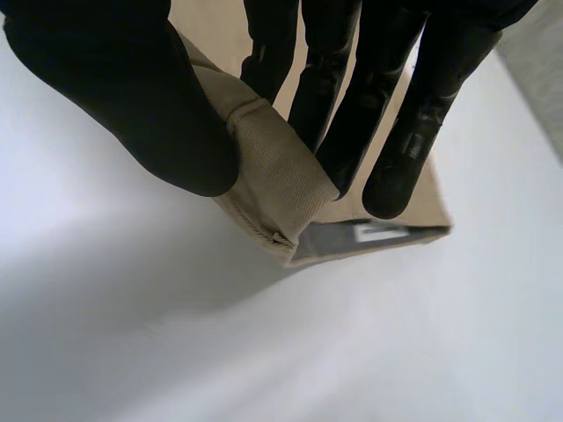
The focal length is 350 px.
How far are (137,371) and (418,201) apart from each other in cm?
32.2

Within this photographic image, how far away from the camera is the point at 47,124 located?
0.221 m

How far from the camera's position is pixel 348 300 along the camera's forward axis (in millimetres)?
292

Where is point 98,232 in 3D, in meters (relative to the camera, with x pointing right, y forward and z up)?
(-0.111, 0.213, -0.015)

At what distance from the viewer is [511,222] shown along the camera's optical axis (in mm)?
477

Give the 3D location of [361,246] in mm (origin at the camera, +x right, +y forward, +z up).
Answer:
(77, 322, -36)

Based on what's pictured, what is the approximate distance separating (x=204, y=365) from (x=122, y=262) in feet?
0.269

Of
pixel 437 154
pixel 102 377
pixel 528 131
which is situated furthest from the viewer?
pixel 528 131

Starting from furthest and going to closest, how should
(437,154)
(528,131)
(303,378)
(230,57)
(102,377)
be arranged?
(528,131) > (437,154) > (230,57) > (303,378) > (102,377)

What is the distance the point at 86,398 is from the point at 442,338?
303 mm

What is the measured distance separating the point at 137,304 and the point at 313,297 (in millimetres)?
131

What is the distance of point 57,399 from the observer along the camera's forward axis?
0.577 ft

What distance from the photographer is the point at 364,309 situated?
0.976 ft

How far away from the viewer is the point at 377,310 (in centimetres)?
30.4

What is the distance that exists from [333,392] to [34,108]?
284mm

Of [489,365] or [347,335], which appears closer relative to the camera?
[347,335]

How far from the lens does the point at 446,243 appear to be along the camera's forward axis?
38.7cm

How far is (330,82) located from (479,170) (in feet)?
1.423

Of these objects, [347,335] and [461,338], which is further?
[461,338]

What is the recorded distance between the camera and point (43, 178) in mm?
208

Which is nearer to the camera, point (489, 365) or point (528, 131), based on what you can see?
point (489, 365)

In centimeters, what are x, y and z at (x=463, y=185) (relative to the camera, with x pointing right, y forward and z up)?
(24.0, 44.8, 3.0)

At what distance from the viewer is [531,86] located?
670 mm
